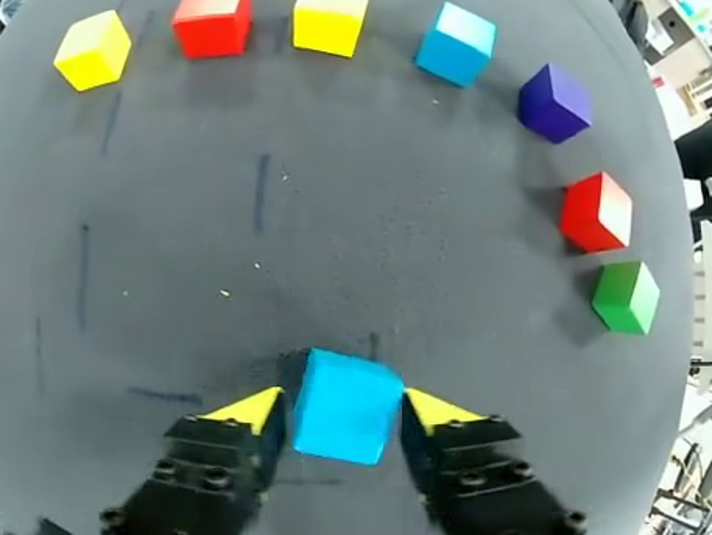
Q1. Is the purple cube near (x=552, y=103) nearer to the point the photo was taken from than the spot at (x=560, y=270)? Answer yes or no.
A1. yes

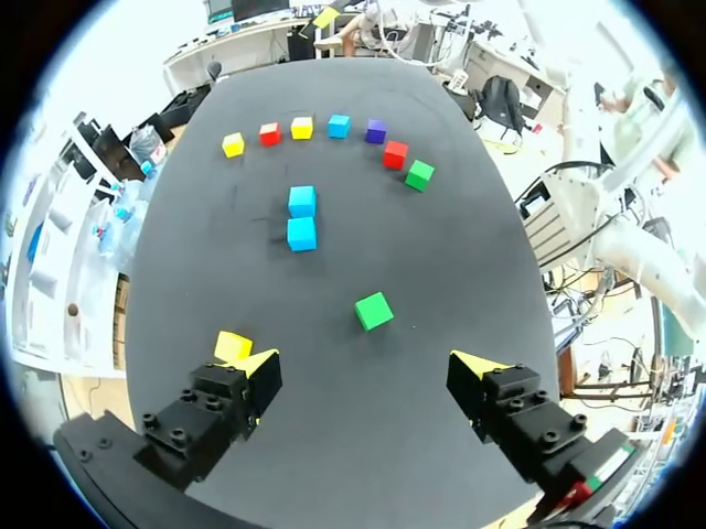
Q2. Is the lone yellow cube near (x=233, y=347) nearer to the point the photo was taken from than the spot at (x=447, y=83)? Answer yes or no.
A2. yes

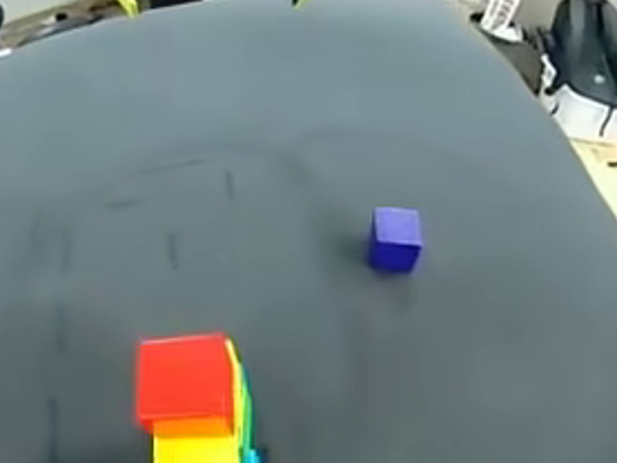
Q3. Is the spot at (x=424, y=383) nearer to the point the photo was taken from than the spot at (x=359, y=245)? Answer yes or no.
A3. yes

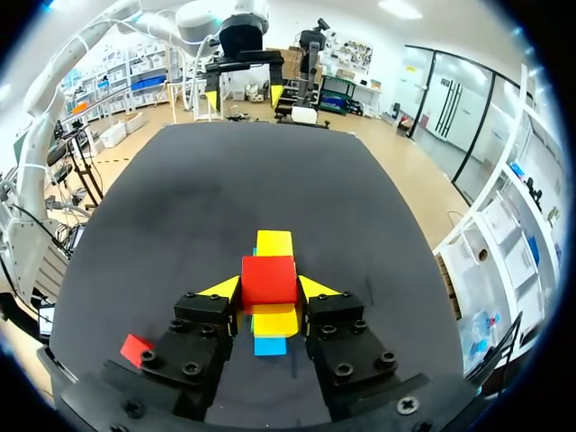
Q4. Is the spot at (x=418, y=274) nearer to the point the photo was taken from than the red cube near (x=268, y=280)? Answer yes or no.
A4. no

